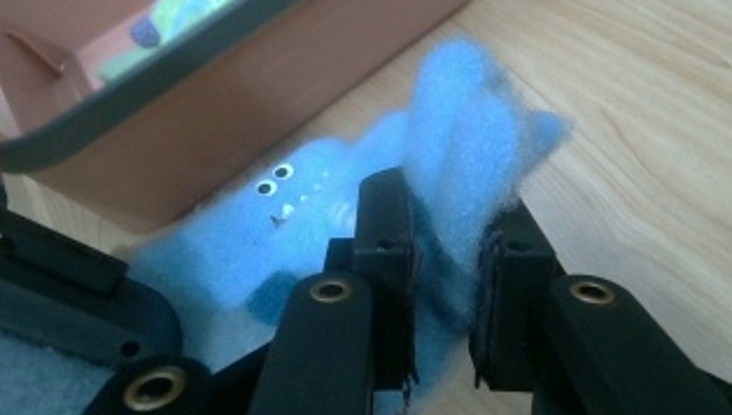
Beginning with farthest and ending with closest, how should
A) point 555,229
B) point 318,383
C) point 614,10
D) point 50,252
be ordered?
point 614,10, point 555,229, point 50,252, point 318,383

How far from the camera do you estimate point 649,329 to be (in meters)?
0.06

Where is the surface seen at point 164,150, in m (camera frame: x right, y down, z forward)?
(-0.088, -0.025, 0.222)

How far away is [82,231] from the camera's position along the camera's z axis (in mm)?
273

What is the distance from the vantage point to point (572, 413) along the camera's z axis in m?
0.06

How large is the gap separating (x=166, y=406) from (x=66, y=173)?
18.3 cm

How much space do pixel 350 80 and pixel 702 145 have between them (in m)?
0.17

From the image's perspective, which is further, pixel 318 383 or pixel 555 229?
pixel 555 229

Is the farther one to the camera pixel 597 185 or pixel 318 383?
pixel 597 185

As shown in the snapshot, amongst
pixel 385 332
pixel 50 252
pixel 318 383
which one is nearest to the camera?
pixel 318 383

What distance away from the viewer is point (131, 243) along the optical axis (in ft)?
0.86

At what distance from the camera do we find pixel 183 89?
204 mm

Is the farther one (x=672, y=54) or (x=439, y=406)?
(x=672, y=54)

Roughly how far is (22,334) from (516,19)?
263 mm

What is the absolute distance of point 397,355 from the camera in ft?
0.24

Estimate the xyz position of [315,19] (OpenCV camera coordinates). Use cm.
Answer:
(-2.2, -8.4, 22.3)

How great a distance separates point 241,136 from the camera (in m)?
0.25

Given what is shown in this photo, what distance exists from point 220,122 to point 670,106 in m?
0.21

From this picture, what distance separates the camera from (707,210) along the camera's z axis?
0.659 ft

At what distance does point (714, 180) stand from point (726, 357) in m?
0.07

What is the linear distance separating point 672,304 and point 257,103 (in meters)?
0.19

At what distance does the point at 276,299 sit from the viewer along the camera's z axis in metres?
0.12

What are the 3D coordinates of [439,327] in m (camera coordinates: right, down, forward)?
(0.013, 0.021, 0.089)
